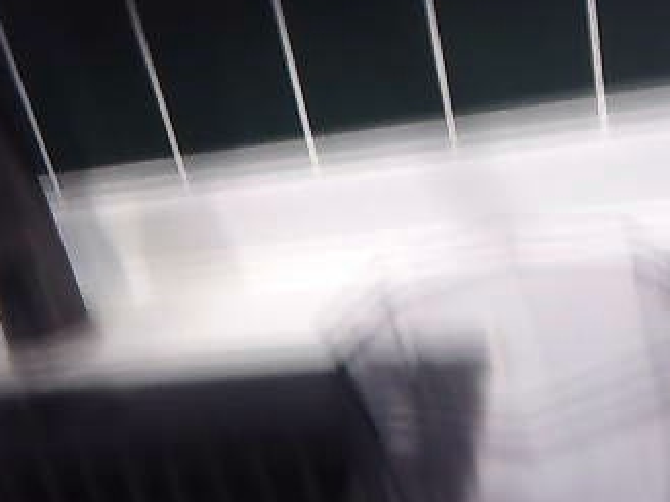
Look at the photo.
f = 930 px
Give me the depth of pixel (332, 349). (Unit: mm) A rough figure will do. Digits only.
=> 449
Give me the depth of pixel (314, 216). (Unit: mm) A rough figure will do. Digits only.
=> 514
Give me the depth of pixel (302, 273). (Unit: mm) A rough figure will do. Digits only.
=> 529
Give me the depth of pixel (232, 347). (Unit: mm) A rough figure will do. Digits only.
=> 475
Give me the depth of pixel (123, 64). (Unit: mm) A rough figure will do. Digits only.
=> 513
